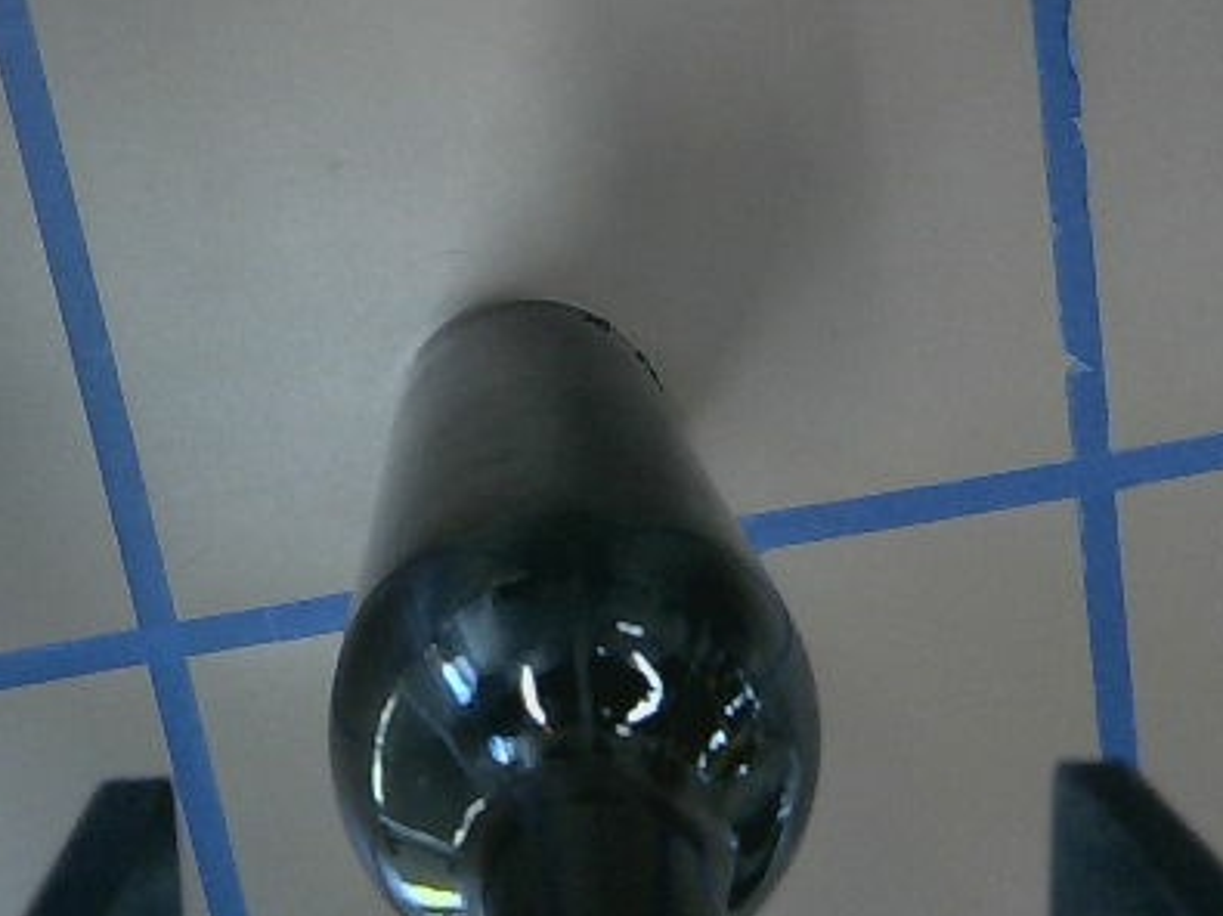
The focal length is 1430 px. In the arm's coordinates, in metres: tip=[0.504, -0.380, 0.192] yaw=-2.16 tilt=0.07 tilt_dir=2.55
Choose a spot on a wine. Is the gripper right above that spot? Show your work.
Wine: at (571, 549)
Spot straight below the gripper: (591, 684)
Offset right in the image ≈ -0.001 m
Offset up in the image ≈ 0.012 m
Image right, in the arm's axes = (cos(yaw), sin(yaw)) = (cos(-2.16), sin(-2.16)) = (-0.556, -0.831)
Image up, in the arm's axes = (-sin(yaw), cos(yaw)) = (0.831, -0.556)
Move = offset right × image right + offset up × image up = -0.001 × (-0.556, -0.831) + 0.012 × (0.831, -0.556) = (0.011, -0.006) m
Goal = tip + move = (0.504, -0.380) + (0.011, -0.006) = (0.515, -0.386) m
Length of the move = √(0.011² + (-0.006)²) = 0.013 m
Lined up (within 0.02 m)? 0.013 < 0.02, so yes
